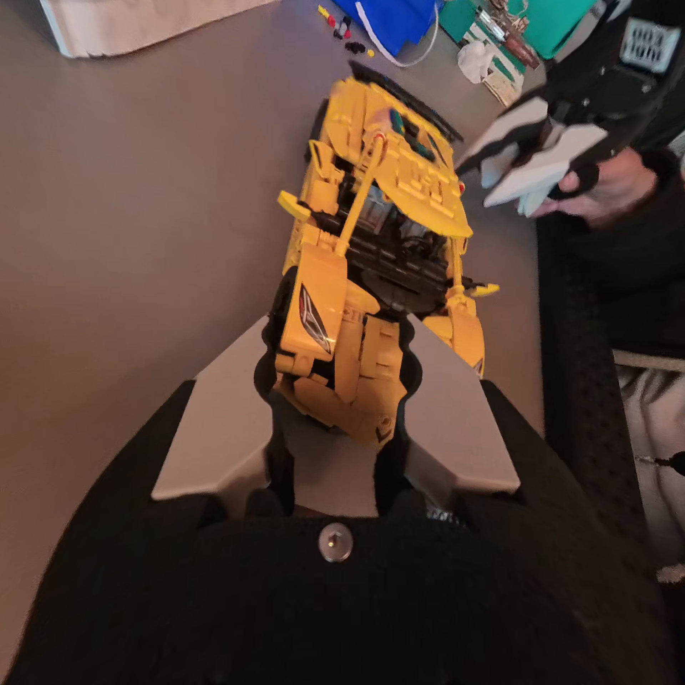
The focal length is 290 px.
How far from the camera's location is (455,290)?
172mm

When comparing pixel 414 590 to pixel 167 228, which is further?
pixel 167 228

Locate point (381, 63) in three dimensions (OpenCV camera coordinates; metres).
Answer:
(0.051, -0.362, 0.373)

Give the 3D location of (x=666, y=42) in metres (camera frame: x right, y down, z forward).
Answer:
(0.234, -0.216, 0.207)

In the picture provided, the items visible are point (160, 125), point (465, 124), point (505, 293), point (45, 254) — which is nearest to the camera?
point (45, 254)

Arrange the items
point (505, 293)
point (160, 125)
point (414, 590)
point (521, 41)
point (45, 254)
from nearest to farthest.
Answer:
point (414, 590), point (45, 254), point (160, 125), point (505, 293), point (521, 41)

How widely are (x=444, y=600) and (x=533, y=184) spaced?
0.288 metres

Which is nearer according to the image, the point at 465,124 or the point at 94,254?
the point at 94,254

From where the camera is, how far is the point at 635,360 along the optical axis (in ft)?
1.087

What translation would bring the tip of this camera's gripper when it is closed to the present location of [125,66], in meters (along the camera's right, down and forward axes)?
(-0.144, -0.168, 0.037)

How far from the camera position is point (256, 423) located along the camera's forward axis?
7.6 cm

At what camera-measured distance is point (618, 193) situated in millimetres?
284

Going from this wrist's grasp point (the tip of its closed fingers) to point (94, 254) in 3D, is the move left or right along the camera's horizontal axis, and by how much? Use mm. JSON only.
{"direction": "left", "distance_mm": 122}

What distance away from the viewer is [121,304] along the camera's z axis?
13.9cm

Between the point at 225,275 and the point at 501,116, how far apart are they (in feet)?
0.936

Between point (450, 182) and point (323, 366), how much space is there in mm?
150

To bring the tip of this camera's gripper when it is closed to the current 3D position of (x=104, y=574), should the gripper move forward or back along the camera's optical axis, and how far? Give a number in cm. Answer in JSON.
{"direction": "back", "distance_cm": 10.4}

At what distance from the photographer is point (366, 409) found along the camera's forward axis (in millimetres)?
134

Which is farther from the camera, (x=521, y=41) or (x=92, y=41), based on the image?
(x=521, y=41)

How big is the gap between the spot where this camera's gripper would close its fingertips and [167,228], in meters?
0.112

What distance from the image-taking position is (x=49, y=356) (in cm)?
12.0

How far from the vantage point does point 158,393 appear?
0.435ft

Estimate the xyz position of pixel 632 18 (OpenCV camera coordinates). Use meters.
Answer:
(0.216, -0.242, 0.214)

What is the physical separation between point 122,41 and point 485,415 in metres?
0.302

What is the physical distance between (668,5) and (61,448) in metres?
0.431

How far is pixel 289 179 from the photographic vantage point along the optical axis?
222mm

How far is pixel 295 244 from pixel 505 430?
0.446ft
